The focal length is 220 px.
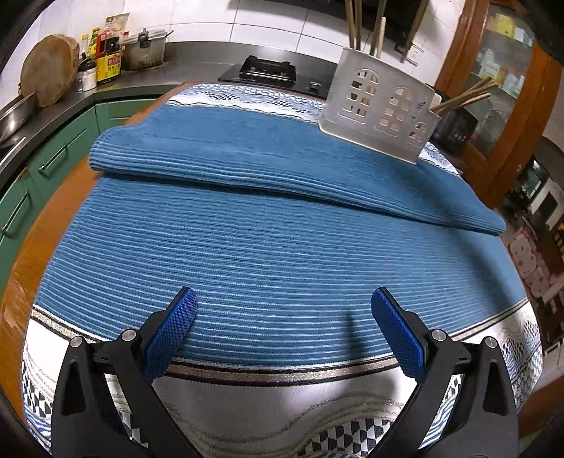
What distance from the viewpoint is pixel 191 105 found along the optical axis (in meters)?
0.284

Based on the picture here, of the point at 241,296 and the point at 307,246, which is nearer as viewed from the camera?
the point at 241,296

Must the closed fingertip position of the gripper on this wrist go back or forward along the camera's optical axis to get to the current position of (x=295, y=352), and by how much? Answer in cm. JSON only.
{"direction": "back", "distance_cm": 2.1}

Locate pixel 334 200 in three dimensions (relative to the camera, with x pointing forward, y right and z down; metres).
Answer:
(0.199, 0.047, -0.025)

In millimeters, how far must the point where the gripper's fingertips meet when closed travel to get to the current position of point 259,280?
16

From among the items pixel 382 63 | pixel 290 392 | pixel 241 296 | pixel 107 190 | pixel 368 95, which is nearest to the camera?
pixel 290 392

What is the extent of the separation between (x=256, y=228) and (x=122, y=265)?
103mm

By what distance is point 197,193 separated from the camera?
0.173 m

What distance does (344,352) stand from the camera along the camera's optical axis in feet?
0.375

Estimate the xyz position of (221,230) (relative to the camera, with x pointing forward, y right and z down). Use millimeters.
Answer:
(154, -45, 2)

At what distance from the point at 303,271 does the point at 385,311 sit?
0.220 ft

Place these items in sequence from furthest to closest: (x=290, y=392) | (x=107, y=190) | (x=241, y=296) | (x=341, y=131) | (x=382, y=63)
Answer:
1. (x=341, y=131)
2. (x=382, y=63)
3. (x=107, y=190)
4. (x=241, y=296)
5. (x=290, y=392)

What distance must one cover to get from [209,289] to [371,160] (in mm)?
271

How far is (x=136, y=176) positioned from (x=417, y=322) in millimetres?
237

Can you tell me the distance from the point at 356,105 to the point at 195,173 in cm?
24.2

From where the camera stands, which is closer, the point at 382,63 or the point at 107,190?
the point at 107,190

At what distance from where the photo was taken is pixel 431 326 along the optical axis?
0.447 ft

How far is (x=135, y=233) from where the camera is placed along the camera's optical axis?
0.132 meters

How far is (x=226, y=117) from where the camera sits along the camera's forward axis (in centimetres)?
27.0

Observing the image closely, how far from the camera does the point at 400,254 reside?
0.182m

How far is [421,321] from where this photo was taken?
0.075 metres

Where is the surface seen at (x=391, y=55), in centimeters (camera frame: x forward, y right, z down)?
(78.1, 57.5, -92.4)

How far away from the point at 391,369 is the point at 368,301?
5.5 centimetres

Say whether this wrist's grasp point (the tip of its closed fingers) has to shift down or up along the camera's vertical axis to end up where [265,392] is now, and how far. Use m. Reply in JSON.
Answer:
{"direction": "down", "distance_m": 0.052}

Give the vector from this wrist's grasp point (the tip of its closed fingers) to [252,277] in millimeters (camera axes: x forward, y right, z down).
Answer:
(5, -20, -3)

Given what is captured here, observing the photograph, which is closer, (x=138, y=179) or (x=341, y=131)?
(x=138, y=179)

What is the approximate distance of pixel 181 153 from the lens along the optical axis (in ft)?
0.577
